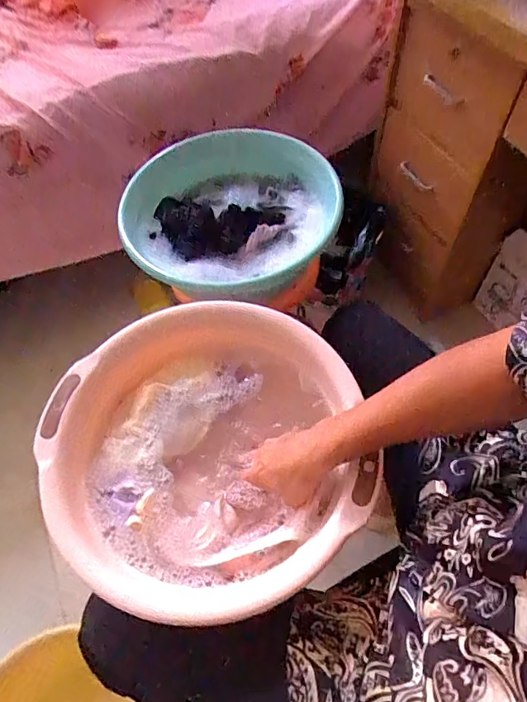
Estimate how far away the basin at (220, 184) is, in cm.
76.1
